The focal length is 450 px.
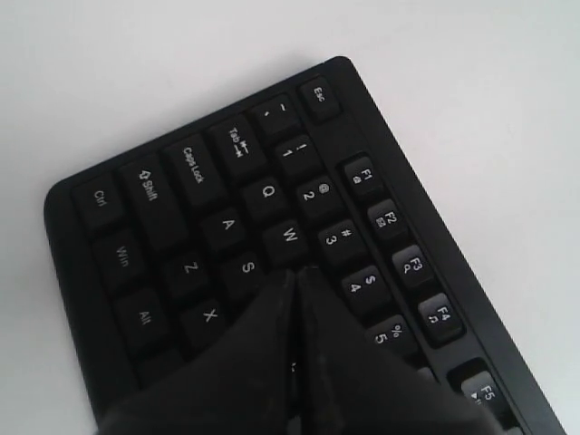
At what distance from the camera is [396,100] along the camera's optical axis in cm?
20.0

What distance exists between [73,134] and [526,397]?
0.667ft

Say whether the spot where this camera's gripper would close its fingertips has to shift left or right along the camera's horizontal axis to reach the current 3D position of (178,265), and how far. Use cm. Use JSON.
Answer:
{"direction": "left", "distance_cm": 4.2}

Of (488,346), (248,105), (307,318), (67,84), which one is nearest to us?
(307,318)

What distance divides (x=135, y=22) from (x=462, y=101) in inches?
6.08

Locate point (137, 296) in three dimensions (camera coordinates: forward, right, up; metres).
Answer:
(0.163, -0.055, -0.035)

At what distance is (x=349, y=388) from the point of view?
2.43 inches

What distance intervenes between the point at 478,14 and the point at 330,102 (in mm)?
92

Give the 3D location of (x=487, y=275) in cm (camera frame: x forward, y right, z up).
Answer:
(18.1, 8.0, -3.1)

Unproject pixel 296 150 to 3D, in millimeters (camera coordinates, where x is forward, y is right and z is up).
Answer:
(174, 3, 19)

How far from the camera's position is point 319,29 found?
0.209 metres

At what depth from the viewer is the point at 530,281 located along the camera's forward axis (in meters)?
0.181

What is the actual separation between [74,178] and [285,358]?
0.138m

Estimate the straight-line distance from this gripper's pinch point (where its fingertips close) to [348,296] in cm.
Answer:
4.5

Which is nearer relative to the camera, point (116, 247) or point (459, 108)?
point (116, 247)

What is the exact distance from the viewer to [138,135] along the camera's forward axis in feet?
0.645

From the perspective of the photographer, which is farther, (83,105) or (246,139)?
(83,105)

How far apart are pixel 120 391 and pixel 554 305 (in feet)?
0.549

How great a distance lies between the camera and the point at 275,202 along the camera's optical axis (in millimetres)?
169

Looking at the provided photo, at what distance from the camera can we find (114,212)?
0.560 ft

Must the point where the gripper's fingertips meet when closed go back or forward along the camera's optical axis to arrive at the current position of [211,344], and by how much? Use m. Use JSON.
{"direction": "forward", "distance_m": 0.038}

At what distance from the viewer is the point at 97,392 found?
0.160m

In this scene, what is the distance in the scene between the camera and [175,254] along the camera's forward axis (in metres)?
0.166

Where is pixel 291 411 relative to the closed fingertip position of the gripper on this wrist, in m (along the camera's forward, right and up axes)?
(0.031, -0.001, -0.038)

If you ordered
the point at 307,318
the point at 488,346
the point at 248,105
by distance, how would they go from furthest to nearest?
the point at 248,105
the point at 488,346
the point at 307,318

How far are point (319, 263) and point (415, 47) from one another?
0.368 ft

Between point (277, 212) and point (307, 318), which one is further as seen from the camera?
point (277, 212)
